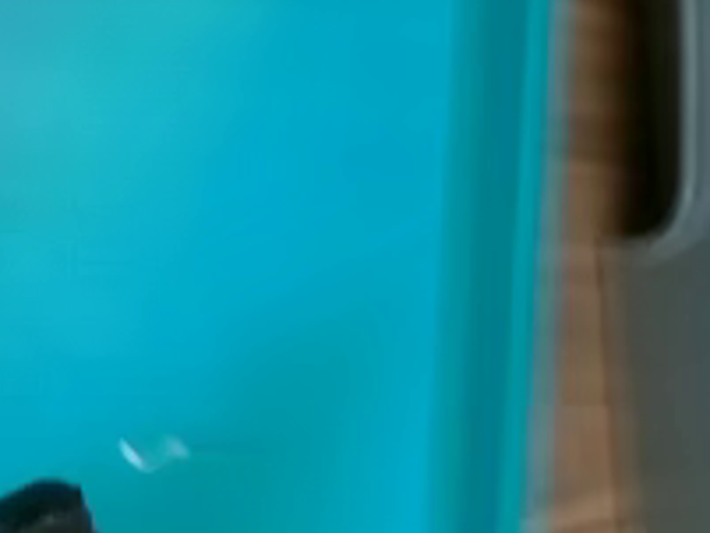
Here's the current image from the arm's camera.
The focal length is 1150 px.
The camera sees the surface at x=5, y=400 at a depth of 22.6 cm.
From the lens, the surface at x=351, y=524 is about 25.4 cm away.
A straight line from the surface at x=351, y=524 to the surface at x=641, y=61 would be 12.9 cm long.
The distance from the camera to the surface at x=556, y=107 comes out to 26.0 cm.
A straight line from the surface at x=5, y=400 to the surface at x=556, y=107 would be 12.5 cm long.
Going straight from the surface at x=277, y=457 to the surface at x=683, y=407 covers 9.2 cm.
